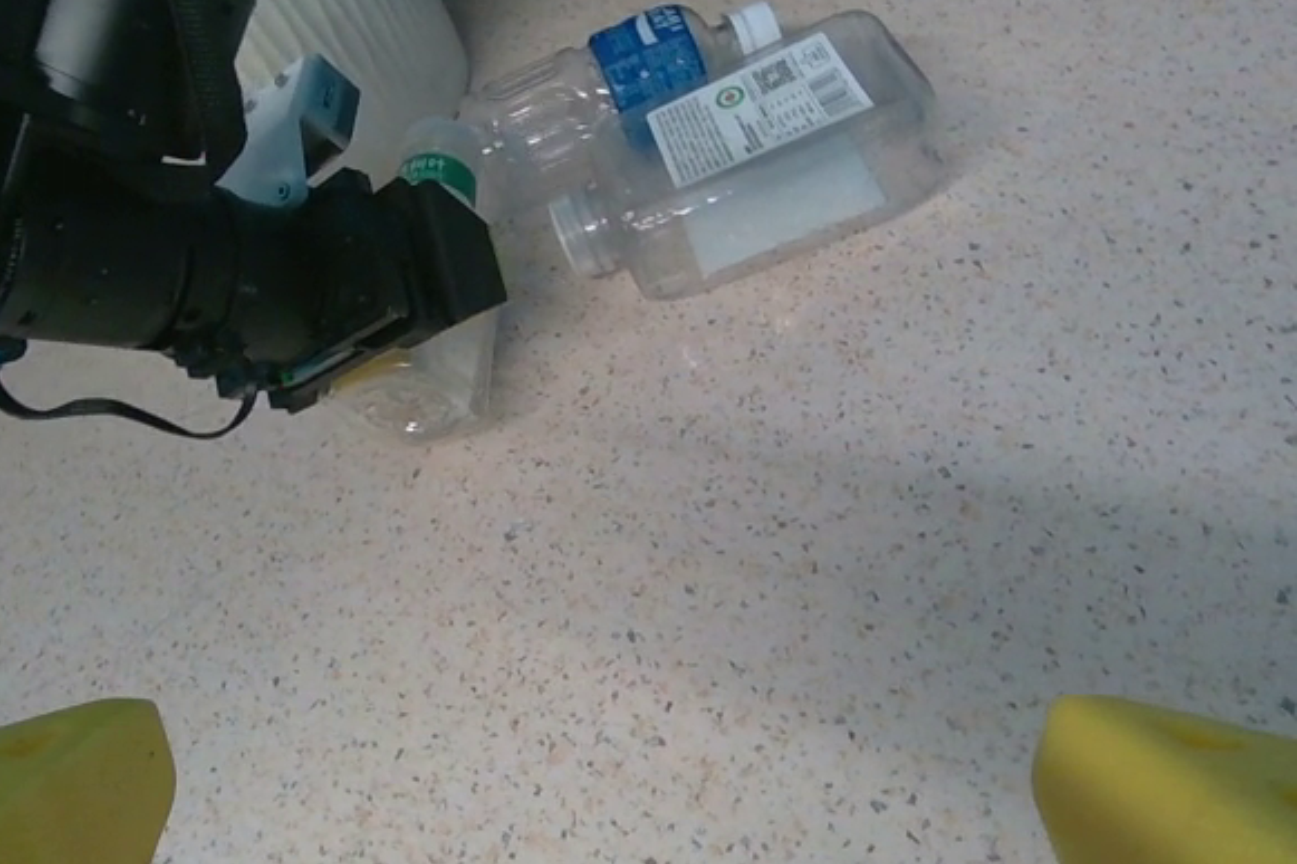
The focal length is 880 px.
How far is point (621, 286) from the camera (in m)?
0.415
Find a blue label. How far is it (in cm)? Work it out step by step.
Position in the image: (650, 56)
Edge pixels: (605, 77), (693, 39)
Size in the image = sqrt((693 - 605)^2 + (77 - 39)^2) = 96 px
Physical size ≈ 4.5 cm
Distance from the camera = focal length * physical size / size in the image = 880 * 4.5 / 96 = 41.2 cm
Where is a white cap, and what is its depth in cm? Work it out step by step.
Position in the image: (579, 228)
Edge pixels: (565, 198), (603, 273)
Size in the image = sqrt((603 - 565)^2 + (273 - 198)^2) = 84 px
Physical size ≈ 3.8 cm
Distance from the camera = focal length * physical size / size in the image = 880 * 3.8 / 84 = 39.8 cm
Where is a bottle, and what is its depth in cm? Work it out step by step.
Position in the image: (802, 150)
Edge pixels: (570, 256), (929, 85)
Size in the image = sqrt((929 - 570)^2 + (256 - 85)^2) = 398 px
Physical size ≈ 16.0 cm
Distance from the camera = focal length * physical size / size in the image = 880 * 16.0 / 398 = 35.4 cm
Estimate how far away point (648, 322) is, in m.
0.394
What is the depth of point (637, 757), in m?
0.287
